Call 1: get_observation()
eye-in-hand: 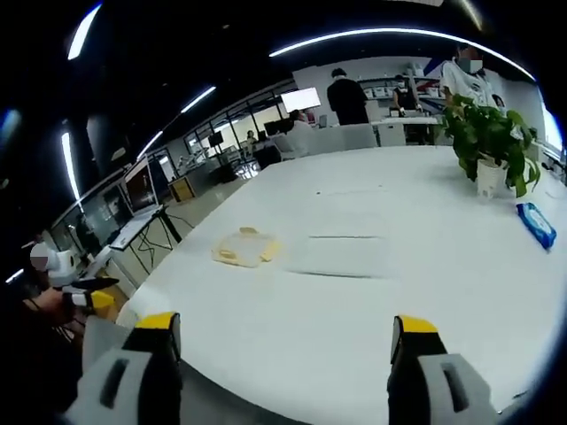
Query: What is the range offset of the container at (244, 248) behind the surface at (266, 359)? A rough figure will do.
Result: Roughly 9 inches.
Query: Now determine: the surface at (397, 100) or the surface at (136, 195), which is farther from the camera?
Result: The surface at (397, 100).
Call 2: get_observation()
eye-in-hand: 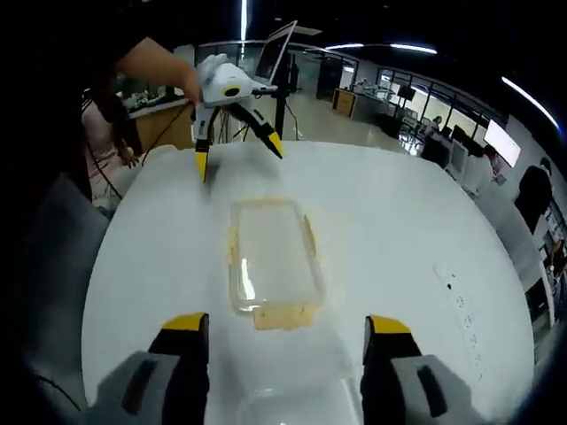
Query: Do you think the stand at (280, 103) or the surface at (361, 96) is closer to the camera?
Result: The stand at (280, 103).
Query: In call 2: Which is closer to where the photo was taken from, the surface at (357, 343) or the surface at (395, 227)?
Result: The surface at (357, 343).
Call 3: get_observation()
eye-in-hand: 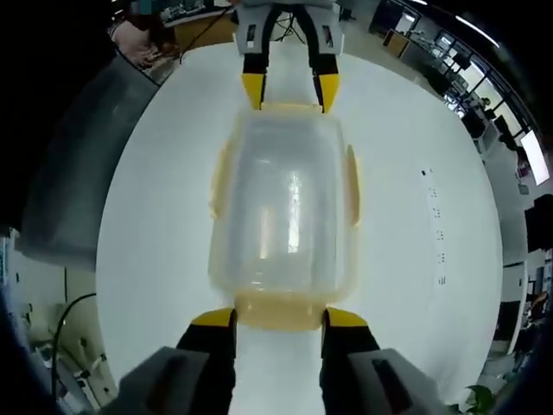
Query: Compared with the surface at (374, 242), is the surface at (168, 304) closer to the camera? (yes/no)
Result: Yes.
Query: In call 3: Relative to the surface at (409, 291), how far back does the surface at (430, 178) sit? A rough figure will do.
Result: Roughly 2 inches.
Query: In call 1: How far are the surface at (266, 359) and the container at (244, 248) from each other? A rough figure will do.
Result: Roughly 11 inches.
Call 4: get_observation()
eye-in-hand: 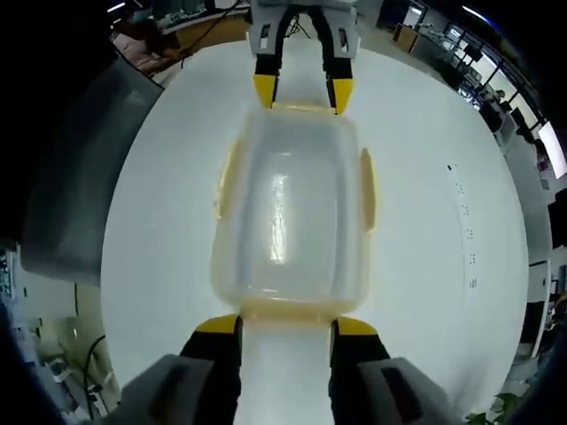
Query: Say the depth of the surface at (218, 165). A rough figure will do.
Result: Roughly 9 inches.
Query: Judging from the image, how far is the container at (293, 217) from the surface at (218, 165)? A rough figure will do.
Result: Roughly 5 inches.
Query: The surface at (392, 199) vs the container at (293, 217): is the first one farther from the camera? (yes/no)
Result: Yes.
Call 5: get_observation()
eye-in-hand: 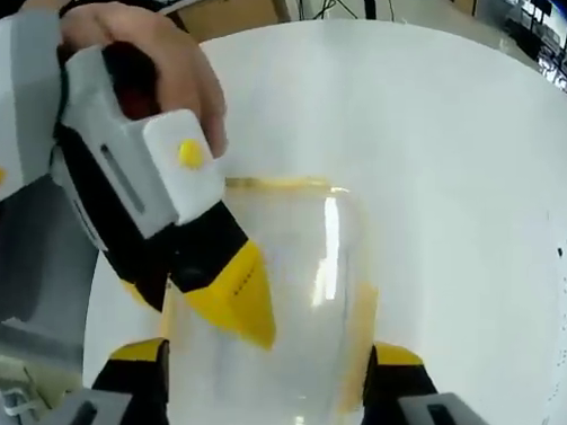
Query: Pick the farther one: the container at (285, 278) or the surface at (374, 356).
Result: The container at (285, 278).
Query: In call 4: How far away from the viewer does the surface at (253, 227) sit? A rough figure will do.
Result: Roughly 7 inches.
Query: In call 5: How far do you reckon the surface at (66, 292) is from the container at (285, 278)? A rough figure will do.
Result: Roughly 13 inches.
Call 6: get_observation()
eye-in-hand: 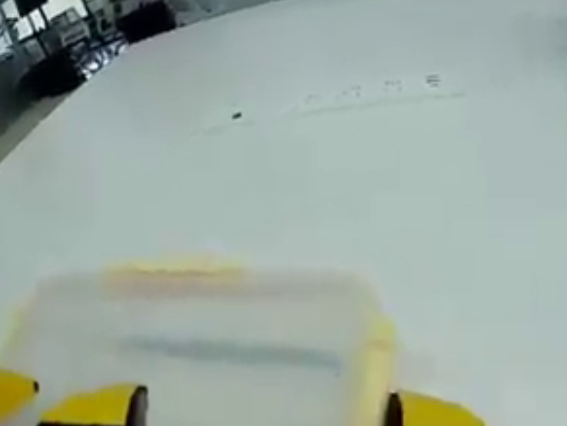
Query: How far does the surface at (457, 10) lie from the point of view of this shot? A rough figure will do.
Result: Roughly 21 inches.
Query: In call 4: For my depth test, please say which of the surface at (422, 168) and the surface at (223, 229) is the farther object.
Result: The surface at (422, 168).
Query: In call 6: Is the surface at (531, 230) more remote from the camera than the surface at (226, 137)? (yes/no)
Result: No.
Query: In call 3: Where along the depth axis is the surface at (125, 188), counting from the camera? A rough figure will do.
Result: Roughly 8 inches.
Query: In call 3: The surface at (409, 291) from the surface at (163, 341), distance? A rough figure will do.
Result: Roughly 14 inches.
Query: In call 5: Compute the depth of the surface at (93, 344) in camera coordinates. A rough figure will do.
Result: Roughly 7 inches.
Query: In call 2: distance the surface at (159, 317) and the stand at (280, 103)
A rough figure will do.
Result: Roughly 30 inches.
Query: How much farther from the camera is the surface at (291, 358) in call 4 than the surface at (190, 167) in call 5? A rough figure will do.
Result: 4 inches.
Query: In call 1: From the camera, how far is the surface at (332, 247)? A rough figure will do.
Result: Roughly 15 inches.
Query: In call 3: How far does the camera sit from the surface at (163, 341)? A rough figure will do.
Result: Roughly 7 inches.
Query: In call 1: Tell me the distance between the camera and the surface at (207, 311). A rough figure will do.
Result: Roughly 13 inches.
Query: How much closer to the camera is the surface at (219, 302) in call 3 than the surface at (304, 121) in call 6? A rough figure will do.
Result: 8 inches.
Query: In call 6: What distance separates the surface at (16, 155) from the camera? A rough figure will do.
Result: Roughly 23 inches.
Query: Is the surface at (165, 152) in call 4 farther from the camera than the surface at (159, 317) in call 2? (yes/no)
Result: Yes.
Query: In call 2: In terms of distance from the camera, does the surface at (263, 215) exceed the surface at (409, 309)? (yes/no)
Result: Yes.
